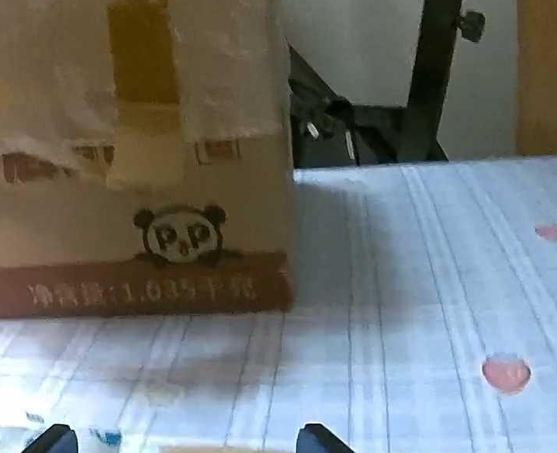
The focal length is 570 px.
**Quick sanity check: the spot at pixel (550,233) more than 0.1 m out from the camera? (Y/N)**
Y

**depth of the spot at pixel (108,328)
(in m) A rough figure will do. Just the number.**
0.30

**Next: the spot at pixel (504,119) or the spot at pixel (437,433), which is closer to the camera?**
spot at pixel (437,433)

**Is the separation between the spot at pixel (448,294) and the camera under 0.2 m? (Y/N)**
N

